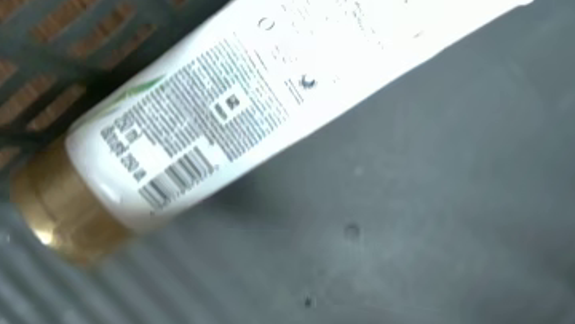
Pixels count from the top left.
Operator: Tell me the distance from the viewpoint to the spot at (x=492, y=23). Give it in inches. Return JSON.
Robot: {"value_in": 8.8}
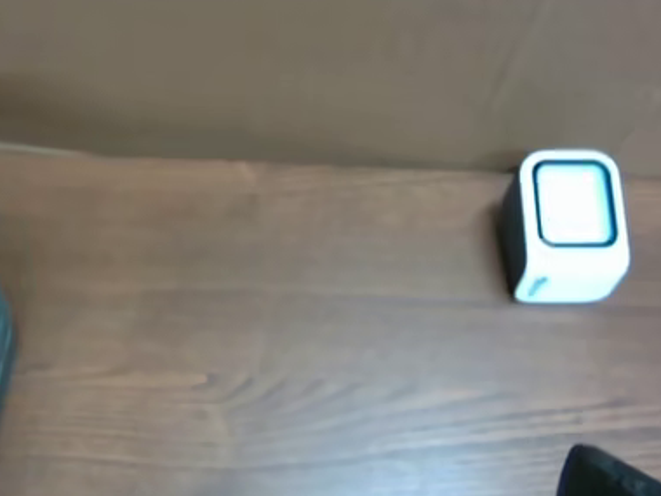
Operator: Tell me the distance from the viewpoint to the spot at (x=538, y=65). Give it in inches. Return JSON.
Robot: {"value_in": 21.9}
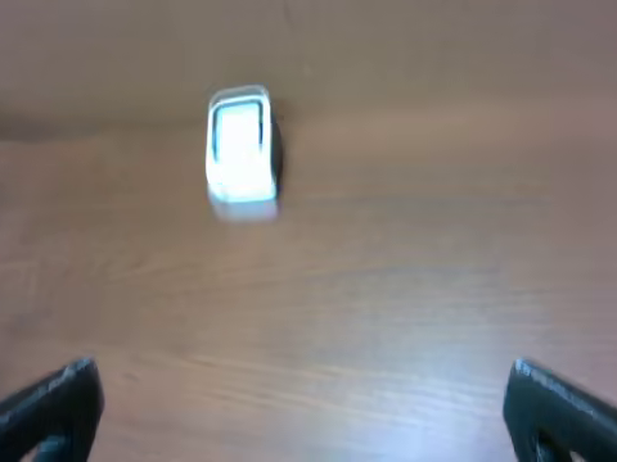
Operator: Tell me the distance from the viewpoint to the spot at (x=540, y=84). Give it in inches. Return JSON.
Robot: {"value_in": 21.2}
